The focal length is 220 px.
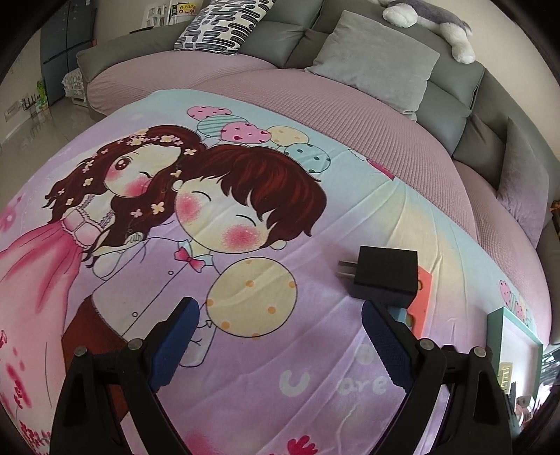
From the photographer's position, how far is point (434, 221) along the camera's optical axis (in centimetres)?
24.4

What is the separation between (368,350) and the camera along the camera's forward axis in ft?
0.470

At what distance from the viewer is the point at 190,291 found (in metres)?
0.143

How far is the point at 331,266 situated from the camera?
6.85 inches

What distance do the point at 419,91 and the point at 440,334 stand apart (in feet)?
2.457

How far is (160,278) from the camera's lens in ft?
0.466

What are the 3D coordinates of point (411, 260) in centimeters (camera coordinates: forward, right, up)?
(14.5, 10.3, -1.6)

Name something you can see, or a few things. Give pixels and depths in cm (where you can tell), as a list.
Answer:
- teal-rimmed white tray (504, 317)
- coral-and-blue toy block (421, 304): 15.4 cm
- black plug charger (383, 274): 14.5 cm
- plush toy (431, 24)

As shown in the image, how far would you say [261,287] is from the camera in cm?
15.6

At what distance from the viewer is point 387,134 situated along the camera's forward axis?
0.374 m

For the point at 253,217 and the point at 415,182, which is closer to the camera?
the point at 253,217

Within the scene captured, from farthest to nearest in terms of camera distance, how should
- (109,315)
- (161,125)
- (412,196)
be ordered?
(412,196)
(161,125)
(109,315)

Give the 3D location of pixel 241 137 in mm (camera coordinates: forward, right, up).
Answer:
(240, -46, 128)

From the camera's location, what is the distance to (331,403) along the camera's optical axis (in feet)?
0.383

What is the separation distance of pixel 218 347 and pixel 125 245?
112mm

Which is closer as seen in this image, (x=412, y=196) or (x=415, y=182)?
(x=412, y=196)

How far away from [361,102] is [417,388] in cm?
61.0

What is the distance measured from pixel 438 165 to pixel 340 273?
43.4cm
